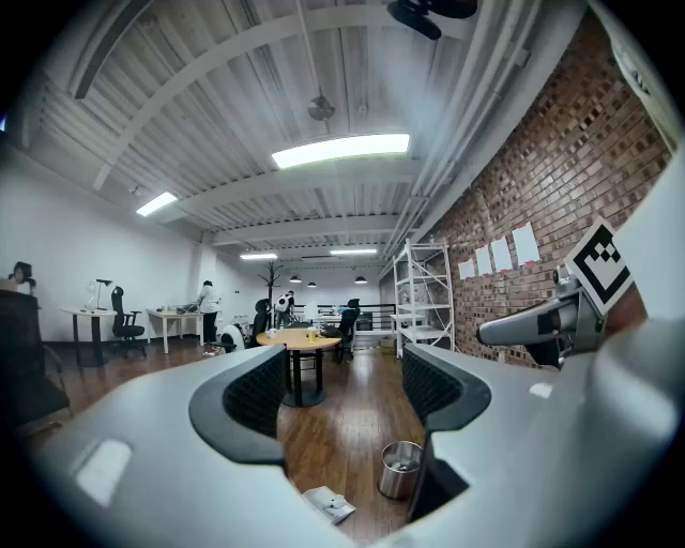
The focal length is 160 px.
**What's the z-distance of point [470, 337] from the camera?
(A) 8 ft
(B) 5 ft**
B

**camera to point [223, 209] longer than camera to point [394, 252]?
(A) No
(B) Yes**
A

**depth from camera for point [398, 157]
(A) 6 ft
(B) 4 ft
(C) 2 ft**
A

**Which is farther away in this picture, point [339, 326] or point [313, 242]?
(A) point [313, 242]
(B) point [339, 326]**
A

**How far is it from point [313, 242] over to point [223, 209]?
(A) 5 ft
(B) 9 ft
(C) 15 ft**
B

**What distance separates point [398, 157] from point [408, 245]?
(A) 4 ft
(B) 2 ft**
A

